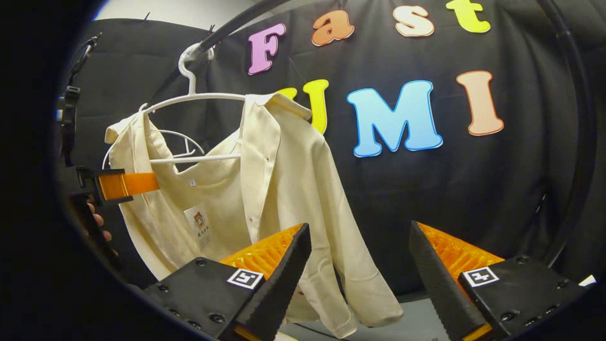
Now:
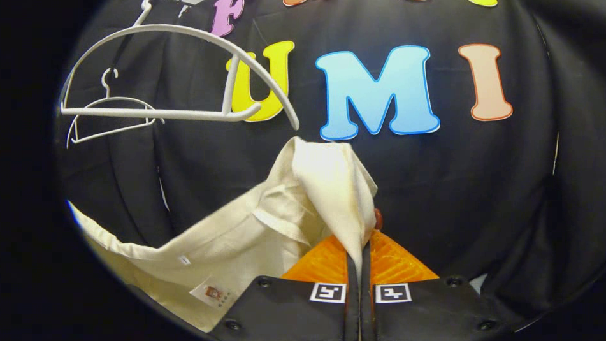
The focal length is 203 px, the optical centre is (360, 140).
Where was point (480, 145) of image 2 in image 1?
[477, 154]
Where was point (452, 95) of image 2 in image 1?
[453, 116]
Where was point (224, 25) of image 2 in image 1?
[263, 61]
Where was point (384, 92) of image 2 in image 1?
[399, 119]
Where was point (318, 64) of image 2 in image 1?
[349, 99]
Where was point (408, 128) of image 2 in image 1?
[419, 145]
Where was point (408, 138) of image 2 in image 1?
[419, 153]
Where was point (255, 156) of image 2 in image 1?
hidden
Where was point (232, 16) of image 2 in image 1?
[268, 53]
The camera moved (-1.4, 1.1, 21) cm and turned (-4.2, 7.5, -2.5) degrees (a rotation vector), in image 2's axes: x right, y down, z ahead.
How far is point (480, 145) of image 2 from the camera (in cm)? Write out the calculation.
In image 1: (477, 154)
Lens distortion: too large to triangulate
Estimated depth ≈ 58.6 cm
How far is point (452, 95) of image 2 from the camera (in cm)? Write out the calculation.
In image 1: (453, 116)
Lens distortion: too large to triangulate
Estimated depth ≈ 57.7 cm
